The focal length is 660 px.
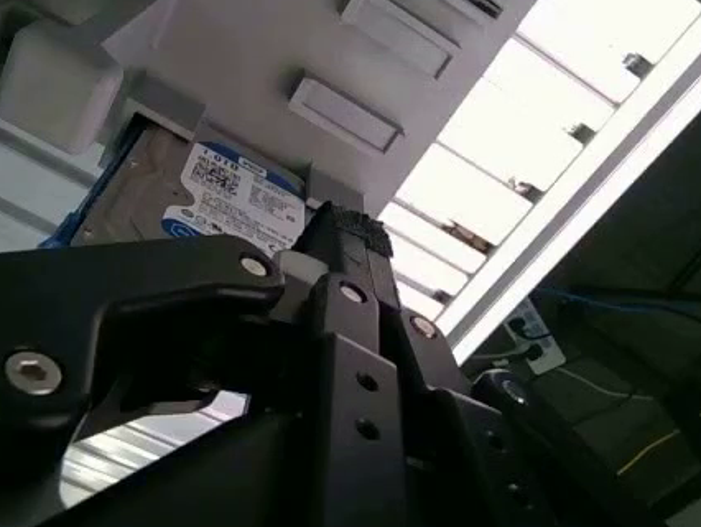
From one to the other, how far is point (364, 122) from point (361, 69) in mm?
25

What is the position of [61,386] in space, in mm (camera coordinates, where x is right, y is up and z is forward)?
(-31, -13, 68)

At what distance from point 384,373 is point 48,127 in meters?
0.139

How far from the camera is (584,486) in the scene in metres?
0.104

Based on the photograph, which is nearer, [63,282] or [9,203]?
[63,282]

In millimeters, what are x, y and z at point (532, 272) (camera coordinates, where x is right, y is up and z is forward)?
(106, -6, 391)

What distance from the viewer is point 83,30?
19.3 cm

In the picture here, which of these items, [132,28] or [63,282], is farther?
[132,28]

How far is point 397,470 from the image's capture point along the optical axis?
0.078m

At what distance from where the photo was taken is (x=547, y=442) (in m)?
0.109

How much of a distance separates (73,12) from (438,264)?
233mm

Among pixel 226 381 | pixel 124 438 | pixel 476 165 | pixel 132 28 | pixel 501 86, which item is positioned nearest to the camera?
pixel 226 381

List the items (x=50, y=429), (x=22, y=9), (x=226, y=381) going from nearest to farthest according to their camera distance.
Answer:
1. (x=50, y=429)
2. (x=226, y=381)
3. (x=22, y=9)

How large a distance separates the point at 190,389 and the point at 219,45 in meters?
0.240

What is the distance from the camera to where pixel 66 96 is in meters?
0.181

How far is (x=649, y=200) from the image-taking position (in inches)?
50.34

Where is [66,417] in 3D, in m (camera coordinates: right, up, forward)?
(-0.030, -0.016, 0.065)

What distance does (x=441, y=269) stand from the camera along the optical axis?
15.31 inches

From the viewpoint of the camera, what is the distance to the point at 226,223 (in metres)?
0.258

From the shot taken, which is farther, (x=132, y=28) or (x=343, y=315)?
(x=132, y=28)

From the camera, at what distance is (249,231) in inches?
10.40

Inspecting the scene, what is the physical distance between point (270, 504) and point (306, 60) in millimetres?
270

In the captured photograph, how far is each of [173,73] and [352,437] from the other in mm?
273
